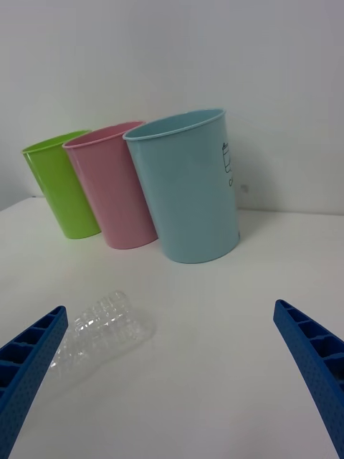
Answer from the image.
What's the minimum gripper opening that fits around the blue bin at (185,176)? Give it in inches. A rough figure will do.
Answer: 6 inches.
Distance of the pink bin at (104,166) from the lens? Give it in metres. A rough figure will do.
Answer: 0.50 metres.
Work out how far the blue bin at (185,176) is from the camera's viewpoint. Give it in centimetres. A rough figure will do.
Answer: 41 centimetres.
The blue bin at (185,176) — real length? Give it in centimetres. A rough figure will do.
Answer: 27 centimetres.
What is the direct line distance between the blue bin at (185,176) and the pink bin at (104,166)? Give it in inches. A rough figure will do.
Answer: 7 inches.
